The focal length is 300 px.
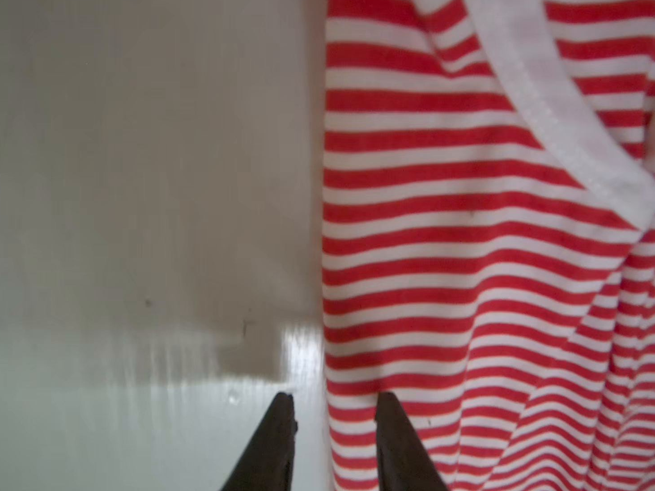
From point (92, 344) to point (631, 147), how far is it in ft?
0.570

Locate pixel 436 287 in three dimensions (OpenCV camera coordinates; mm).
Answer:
(36, 13, 97)

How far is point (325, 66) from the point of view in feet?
0.255

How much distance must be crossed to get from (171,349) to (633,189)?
152 millimetres

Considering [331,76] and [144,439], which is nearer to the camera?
[331,76]

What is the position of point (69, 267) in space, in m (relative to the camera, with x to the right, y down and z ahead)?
(-0.068, 0.005, 0.081)

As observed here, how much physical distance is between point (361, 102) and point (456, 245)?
5.0 cm

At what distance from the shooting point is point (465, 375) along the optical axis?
4.29 inches

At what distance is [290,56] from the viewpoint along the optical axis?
7.6 centimetres

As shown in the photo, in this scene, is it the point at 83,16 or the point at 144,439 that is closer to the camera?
the point at 83,16

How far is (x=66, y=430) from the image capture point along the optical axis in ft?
0.313

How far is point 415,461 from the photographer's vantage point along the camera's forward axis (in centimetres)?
6.6

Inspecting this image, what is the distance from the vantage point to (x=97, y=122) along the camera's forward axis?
0.238ft

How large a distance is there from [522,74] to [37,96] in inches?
4.72

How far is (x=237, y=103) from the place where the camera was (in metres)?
0.077

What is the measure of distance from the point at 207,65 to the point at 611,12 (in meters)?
0.108

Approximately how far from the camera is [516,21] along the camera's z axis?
75 millimetres

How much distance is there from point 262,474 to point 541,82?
0.377 feet

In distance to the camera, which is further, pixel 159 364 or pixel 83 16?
pixel 159 364

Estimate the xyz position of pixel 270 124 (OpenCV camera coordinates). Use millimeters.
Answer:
(-15, -30, 80)

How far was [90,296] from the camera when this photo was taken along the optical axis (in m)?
0.084
